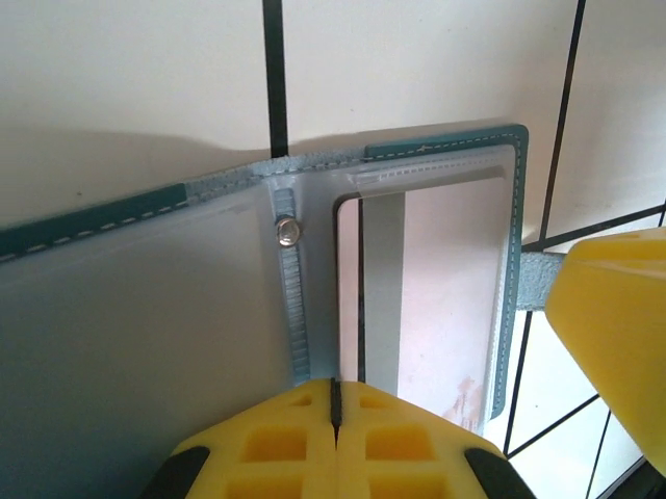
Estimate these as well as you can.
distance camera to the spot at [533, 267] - 0.141 metres.
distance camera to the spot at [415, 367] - 0.108 metres.
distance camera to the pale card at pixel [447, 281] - 0.107 metres.
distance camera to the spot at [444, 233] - 0.101 metres.
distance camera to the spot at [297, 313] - 0.086 metres.
